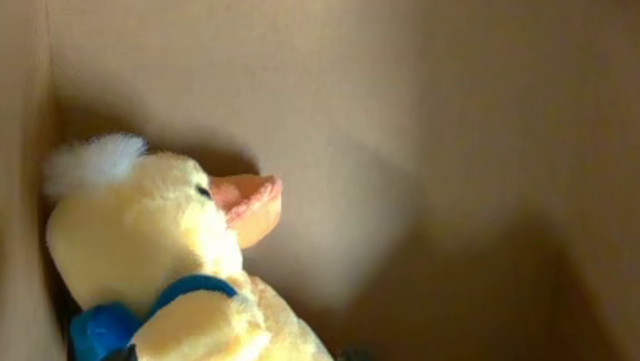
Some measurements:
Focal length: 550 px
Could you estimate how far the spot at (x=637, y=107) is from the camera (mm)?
188 millimeters
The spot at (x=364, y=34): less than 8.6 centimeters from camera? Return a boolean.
false
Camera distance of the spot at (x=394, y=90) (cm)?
19.4 centimeters
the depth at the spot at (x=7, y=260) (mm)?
106 millimeters
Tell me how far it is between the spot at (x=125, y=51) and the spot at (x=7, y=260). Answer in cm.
8.5 centimeters
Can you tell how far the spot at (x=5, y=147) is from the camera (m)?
0.112 meters
